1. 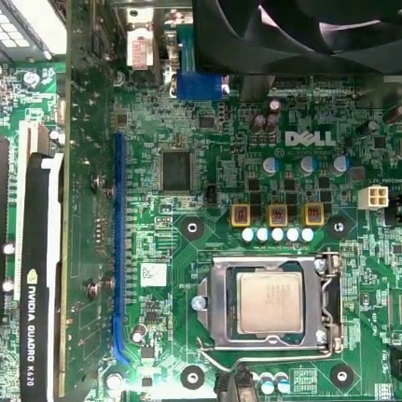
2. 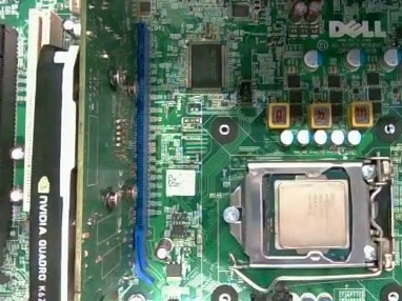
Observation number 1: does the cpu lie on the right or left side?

Right.

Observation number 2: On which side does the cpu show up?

Right.

